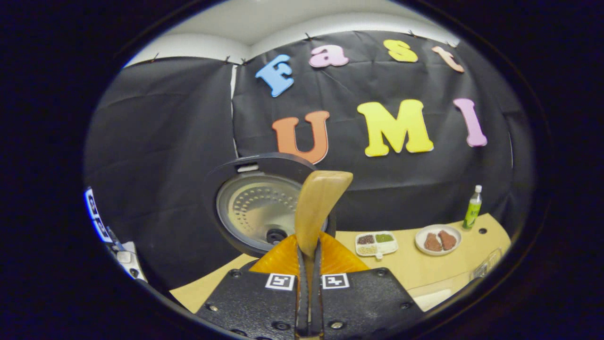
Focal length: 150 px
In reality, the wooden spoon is 0.9 inches wide.
